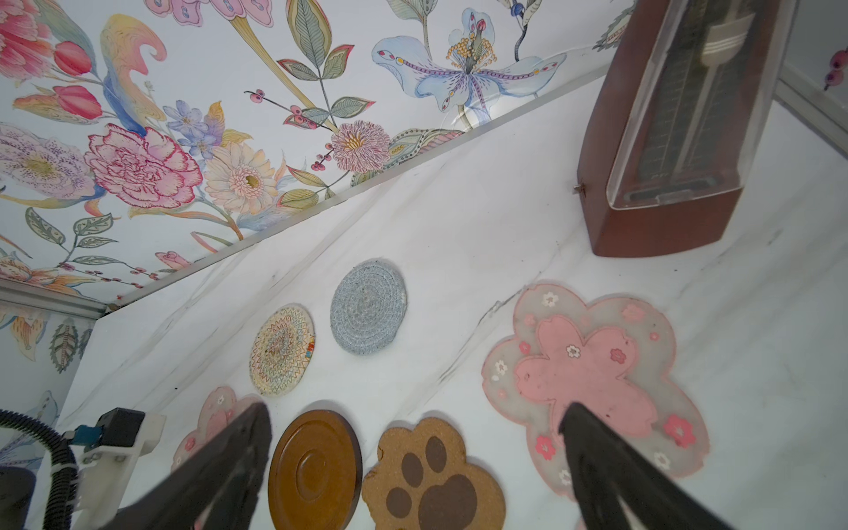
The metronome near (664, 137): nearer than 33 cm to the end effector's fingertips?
yes

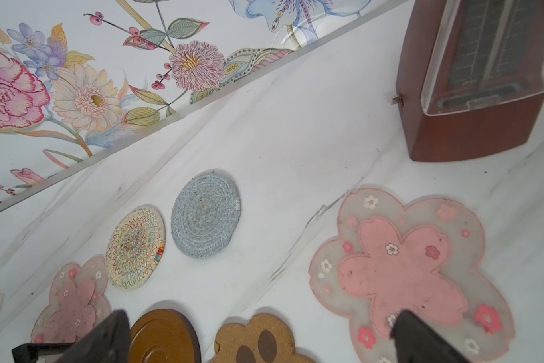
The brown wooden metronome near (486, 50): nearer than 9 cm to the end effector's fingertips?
no

